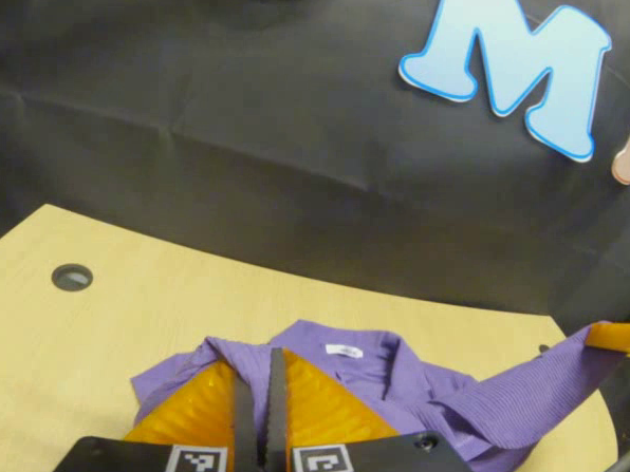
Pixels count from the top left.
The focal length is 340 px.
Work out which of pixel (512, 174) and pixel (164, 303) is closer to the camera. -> Pixel (164, 303).
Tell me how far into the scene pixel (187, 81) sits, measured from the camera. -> 428 mm.
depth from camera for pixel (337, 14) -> 395 mm.
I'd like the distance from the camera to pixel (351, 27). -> 406 mm.
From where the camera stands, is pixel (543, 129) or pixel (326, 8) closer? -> Pixel (326, 8).
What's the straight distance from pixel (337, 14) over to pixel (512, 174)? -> 409 mm.
